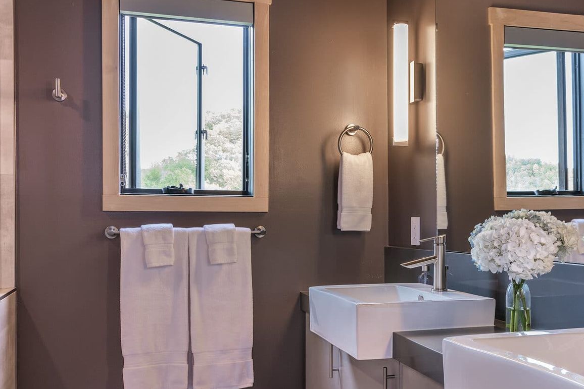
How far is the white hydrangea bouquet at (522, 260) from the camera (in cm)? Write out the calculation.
Opposite edges: (570, 224), (507, 330)
True size ≈ 32.3 cm
Size in pixels = sqrt((570 - 507)^2 + (330 - 224)^2) = 123 px
Focal length ≈ 630 px
Depth = focal length * true size / size in pixels = 630 * 32.3 / 123 = 165.4 cm
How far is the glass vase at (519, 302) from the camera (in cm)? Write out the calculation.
Opposite edges: (518, 280), (519, 331)
True size ≈ 13.6 cm
Size in pixels = sqrt((519 - 518)^2 + (331 - 280)^2) = 51 px
Depth = focal length * true size / size in pixels = 630 * 13.6 / 51 = 168.0 cm
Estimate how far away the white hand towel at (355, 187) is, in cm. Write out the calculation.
Opposite edges: (355, 154), (355, 231)
True size ≈ 33.5 cm
Size in pixels = 231 - 154 = 77 px
Depth = focal length * true size / size in pixels = 630 * 33.5 / 77 = 274.1 cm
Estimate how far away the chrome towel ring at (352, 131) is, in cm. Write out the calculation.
Opposite edges: (337, 138), (373, 138)
True size ≈ 15.8 cm
Size in pixels = 373 - 337 = 36 px
Depth = focal length * true size / size in pixels = 630 * 15.8 / 36 = 276.5 cm
